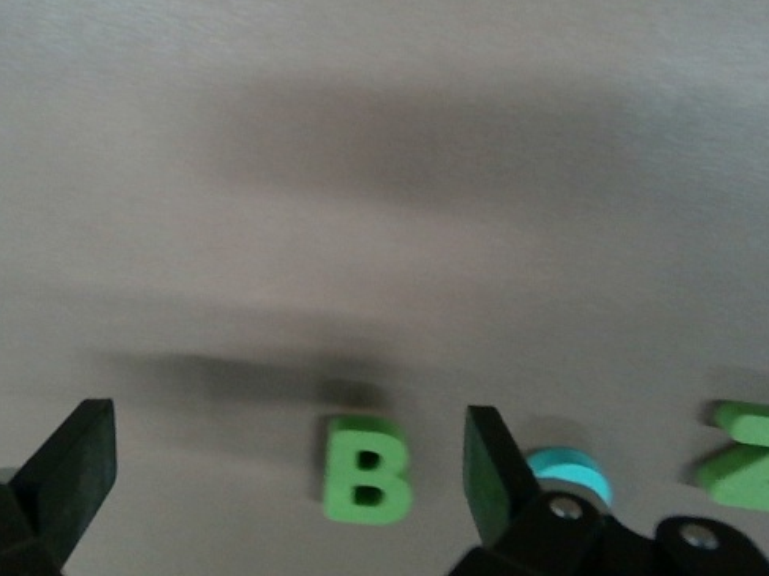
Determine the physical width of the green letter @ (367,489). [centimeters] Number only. 2
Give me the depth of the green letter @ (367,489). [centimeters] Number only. 19
